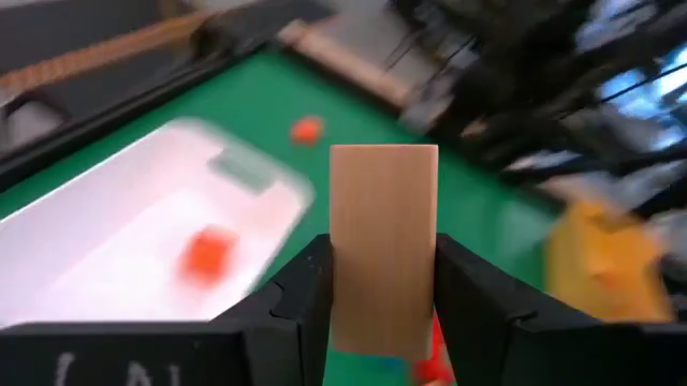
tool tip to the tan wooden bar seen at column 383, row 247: 0.016 m.
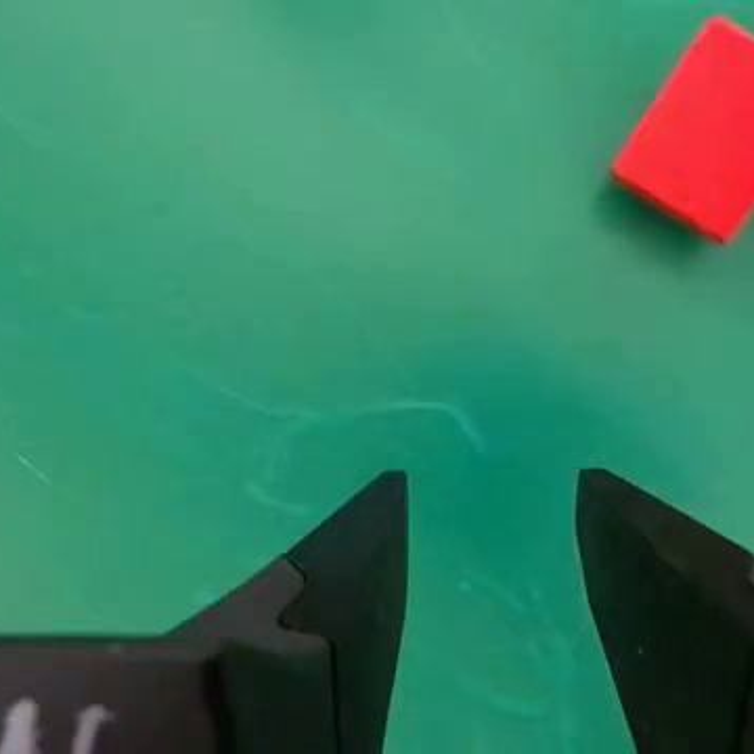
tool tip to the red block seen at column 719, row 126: 0.091 m.
